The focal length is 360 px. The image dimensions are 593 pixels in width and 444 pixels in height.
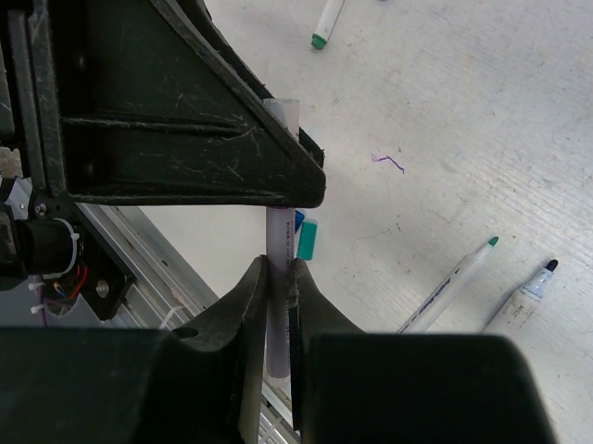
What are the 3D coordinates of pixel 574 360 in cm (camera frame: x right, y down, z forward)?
(17.0, 8.1, 21.9)

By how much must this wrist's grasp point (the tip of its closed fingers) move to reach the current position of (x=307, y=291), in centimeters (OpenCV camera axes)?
(0.9, 0.2, -4.3)

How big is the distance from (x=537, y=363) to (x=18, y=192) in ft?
1.971

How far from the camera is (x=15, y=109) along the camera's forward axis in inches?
4.00

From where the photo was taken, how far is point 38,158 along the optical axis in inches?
4.00

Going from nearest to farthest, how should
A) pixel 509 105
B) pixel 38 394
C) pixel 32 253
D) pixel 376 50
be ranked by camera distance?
pixel 38 394 → pixel 509 105 → pixel 376 50 → pixel 32 253

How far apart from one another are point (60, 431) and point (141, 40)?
104 millimetres

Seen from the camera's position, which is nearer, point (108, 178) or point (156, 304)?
point (108, 178)

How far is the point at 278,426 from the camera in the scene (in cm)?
32.1

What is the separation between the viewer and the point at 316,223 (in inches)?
11.69

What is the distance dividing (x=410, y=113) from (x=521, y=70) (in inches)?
2.84

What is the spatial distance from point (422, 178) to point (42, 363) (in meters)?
0.259

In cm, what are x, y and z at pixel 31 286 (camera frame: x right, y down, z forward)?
(-35.1, 7.8, 47.4)

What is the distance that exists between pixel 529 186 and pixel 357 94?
5.44 inches

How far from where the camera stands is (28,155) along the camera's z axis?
0.102m

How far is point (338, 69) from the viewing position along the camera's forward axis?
0.289m

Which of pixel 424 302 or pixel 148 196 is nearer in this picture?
pixel 148 196

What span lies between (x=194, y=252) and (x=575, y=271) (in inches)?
11.93

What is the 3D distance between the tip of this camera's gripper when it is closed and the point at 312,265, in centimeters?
15.1

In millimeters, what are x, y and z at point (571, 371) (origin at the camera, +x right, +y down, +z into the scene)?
(168, 88, 220)

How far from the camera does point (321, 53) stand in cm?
29.6

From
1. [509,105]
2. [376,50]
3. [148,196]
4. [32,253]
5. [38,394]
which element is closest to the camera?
[38,394]

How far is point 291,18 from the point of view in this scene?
1.012 ft

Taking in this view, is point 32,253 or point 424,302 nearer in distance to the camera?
point 424,302

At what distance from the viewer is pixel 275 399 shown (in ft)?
1.079

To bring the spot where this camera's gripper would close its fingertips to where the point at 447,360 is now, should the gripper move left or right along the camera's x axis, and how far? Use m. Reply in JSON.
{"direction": "right", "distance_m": 0.020}

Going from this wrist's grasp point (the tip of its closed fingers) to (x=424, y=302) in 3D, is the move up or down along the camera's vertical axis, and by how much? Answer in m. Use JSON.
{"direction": "down", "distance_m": 0.037}
